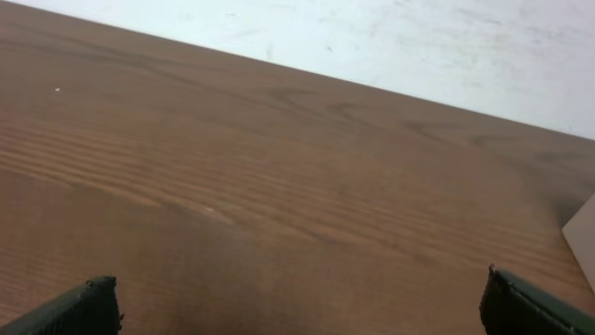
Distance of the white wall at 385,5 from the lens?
Estimated at 533 mm.

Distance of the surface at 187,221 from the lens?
Estimated at 312 mm.

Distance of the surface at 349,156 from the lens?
Estimated at 441 mm.

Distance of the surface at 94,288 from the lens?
Estimated at 90 mm.

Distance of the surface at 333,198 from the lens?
Estimated at 376 mm.

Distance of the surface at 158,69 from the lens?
Estimated at 506 mm.

